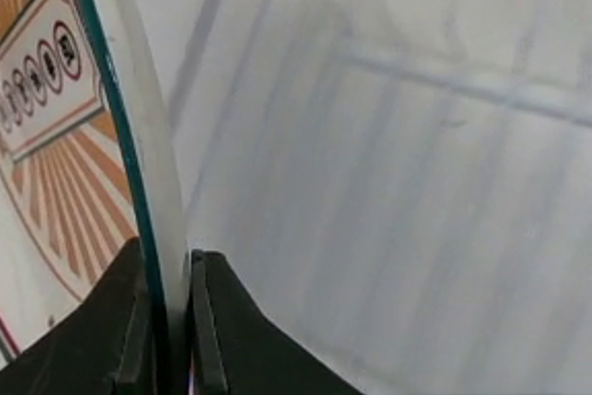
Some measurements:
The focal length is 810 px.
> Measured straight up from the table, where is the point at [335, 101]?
0 millimetres.
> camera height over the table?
396 millimetres.
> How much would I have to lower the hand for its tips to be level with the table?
279 millimetres.
